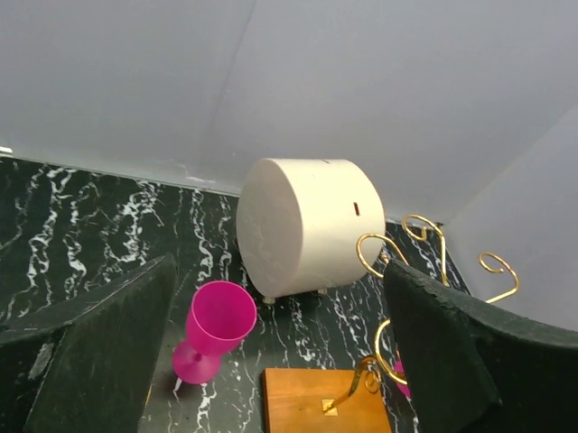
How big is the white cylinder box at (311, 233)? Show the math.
Physical span: about 21.9 cm
Endpoints: (311, 160), (311, 290)
Apparent span = 290 - 160 = 130 px
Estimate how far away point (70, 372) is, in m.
0.078
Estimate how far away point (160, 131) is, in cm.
71.7
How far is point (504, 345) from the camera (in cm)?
6.7
